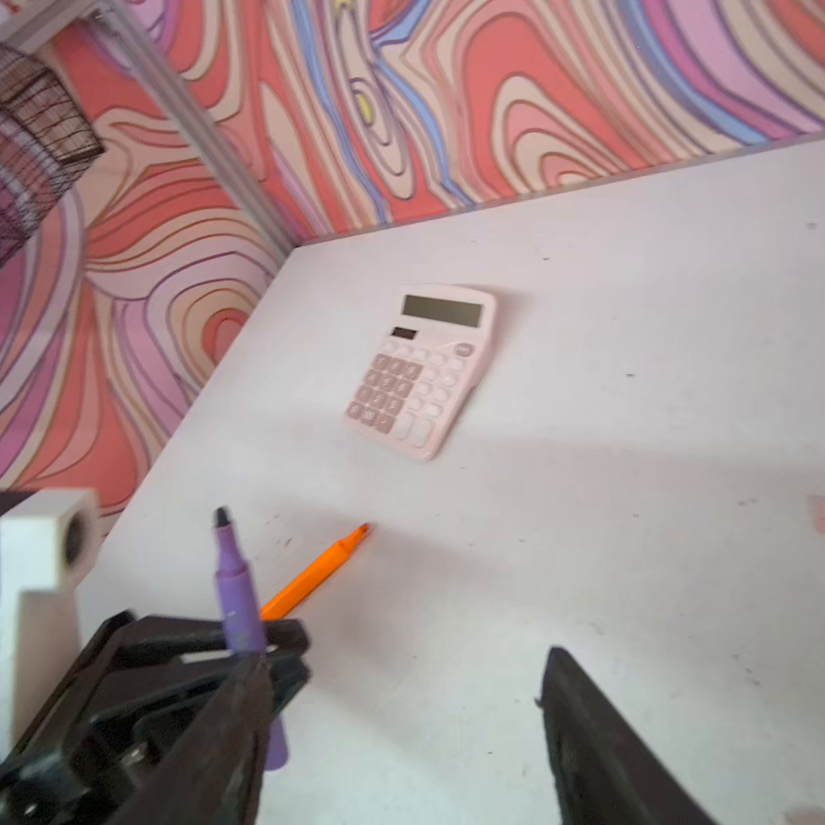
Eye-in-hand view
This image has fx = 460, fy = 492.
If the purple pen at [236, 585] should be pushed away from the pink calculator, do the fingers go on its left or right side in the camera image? Right.
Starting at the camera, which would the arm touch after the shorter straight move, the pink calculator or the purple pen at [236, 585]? The purple pen.
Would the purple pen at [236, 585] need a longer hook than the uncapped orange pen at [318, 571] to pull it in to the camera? No.
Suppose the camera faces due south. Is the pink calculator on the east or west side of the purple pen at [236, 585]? West.
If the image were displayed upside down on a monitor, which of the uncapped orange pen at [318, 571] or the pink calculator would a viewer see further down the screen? The pink calculator.
